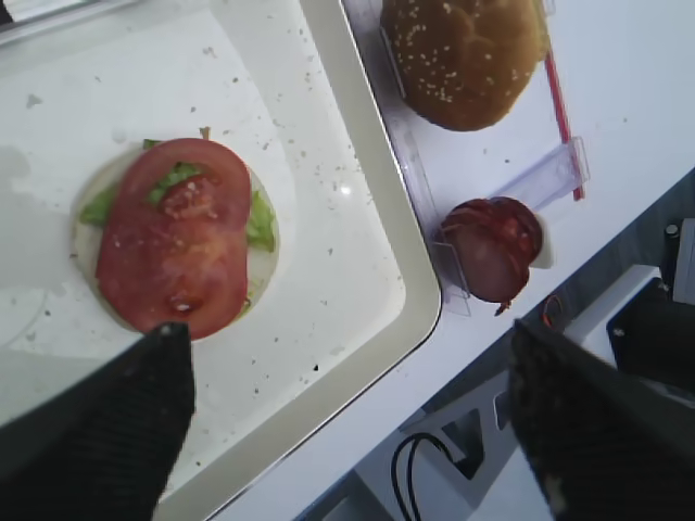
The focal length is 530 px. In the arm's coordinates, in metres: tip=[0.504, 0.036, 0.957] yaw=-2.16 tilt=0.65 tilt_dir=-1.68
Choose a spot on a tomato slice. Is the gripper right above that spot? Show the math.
Tomato slice: at (172, 255)
Where the gripper would land: (174, 276)
Gap right in the image ≈ 0.000 m
Gap up in the image ≈ 0.009 m
Image right, in the arm's axes = (cos(yaw), sin(yaw)) = (cos(-2.16), sin(-2.16)) = (-0.556, -0.831)
Image up, in the arm's axes = (-sin(yaw), cos(yaw)) = (0.831, -0.556)
Move = gap right · image right + gap up · image up = 0.000 · (-0.556, -0.831) + 0.009 · (0.831, -0.556) = (0.007, -0.005) m
New position = tip + move = (0.504, 0.036) + (0.007, -0.005) = (0.511, 0.031) m
Length of the move = √(0.007² + (-0.005)²) = 0.009 m
Lined up (within 0.02 m)? 0.009 < 0.02, so yes
